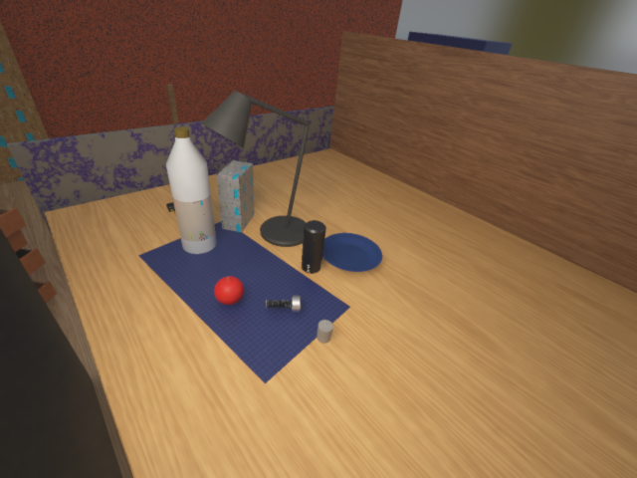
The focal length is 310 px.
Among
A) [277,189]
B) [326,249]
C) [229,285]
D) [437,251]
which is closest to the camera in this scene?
[229,285]

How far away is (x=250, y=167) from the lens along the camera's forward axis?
888 millimetres

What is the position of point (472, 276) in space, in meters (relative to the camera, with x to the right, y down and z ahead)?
(0.421, 0.102, 0.853)

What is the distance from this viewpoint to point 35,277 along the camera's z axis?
175.7cm

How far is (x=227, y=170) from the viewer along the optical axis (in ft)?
2.780

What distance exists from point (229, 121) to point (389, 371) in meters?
0.573

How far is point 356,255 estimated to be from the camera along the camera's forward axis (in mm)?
875

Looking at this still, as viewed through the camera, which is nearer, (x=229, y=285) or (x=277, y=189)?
(x=229, y=285)

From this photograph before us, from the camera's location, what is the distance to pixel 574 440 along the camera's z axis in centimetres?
52.5

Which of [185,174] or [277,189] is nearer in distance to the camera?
[185,174]

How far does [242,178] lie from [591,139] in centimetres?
93.4

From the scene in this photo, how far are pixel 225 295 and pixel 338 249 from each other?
356mm

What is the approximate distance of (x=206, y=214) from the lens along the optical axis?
0.777 meters

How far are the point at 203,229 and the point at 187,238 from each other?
0.048m

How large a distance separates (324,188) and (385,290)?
55.2 cm

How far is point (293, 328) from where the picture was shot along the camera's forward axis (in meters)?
0.657

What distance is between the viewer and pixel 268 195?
1117 mm

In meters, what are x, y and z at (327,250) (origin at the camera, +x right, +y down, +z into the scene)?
(0.026, 0.032, 0.871)

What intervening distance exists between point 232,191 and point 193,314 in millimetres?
341

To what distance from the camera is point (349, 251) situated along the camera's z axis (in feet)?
2.910

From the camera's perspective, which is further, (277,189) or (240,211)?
(277,189)

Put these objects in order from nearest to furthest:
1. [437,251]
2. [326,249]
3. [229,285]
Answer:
[229,285] < [326,249] < [437,251]

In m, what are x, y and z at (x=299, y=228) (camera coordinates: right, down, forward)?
(-0.058, -0.031, 0.933)
